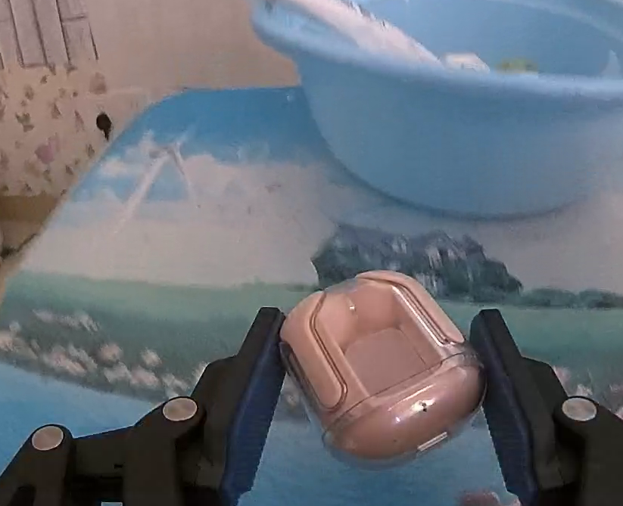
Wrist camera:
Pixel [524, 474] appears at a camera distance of three inches.
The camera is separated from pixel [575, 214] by nine inches.
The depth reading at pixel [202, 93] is fifteen inches.
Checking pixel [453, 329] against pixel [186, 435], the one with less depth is pixel [186, 435].
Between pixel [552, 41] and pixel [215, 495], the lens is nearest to pixel [215, 495].
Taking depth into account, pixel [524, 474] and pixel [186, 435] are two inches apart.
